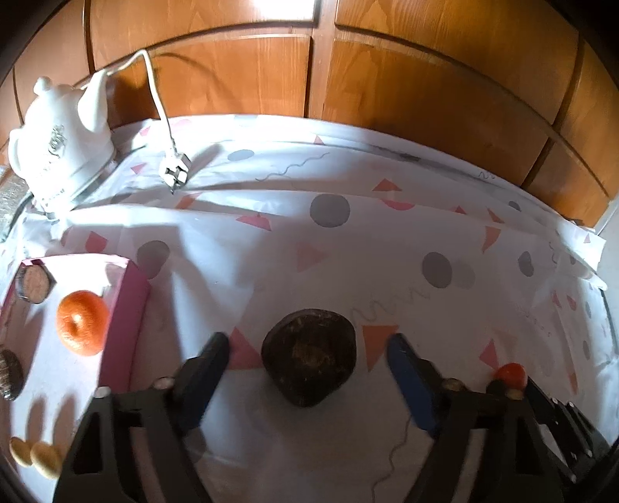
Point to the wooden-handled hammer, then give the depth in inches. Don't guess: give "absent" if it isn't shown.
absent
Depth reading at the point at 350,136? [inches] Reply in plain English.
Estimated at 10.2 in.
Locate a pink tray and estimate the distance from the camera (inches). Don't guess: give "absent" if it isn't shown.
123,332, 3.9 in
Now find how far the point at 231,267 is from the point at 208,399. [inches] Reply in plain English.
About 3.5 in.
